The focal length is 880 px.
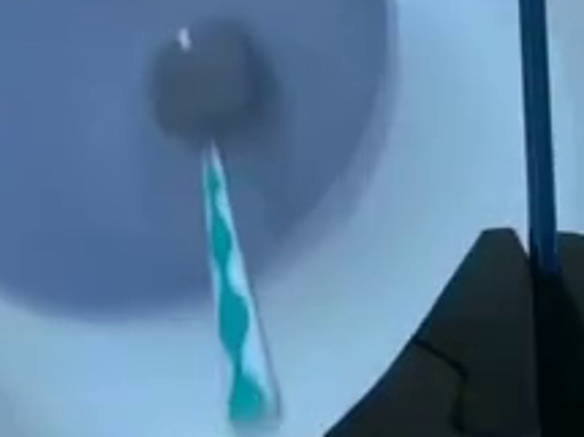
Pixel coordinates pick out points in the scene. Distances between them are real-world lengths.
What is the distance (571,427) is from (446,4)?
0.248 meters

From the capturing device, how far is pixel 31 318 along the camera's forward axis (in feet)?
1.111

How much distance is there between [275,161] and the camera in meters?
0.309

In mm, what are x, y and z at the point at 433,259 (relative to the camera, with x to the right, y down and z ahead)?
(48, 14, 300)

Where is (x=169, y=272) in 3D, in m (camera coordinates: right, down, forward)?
(-0.033, 0.015, 0.268)

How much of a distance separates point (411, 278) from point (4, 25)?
155mm

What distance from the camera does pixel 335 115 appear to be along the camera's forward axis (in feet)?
0.940

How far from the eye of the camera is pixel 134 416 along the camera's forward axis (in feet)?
1.052

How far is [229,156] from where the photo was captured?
1.033ft

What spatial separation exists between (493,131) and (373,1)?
0.074m

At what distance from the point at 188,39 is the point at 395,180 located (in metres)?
0.090

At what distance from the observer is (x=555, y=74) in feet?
0.945

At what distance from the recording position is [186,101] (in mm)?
322

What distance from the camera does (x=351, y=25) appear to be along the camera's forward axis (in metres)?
0.276

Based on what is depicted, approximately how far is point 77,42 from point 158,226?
70 millimetres

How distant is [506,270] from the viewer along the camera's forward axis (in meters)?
0.091

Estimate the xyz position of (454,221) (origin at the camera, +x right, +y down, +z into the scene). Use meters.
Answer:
(0.056, 0.001, 0.300)
